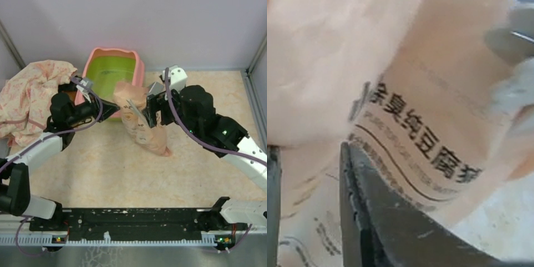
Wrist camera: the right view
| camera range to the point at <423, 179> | 0.225 m. |
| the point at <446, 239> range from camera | 0.088 m. |
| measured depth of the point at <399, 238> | 0.088 m. |
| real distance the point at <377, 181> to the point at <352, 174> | 0.007 m. |
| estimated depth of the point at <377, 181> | 0.117 m. |
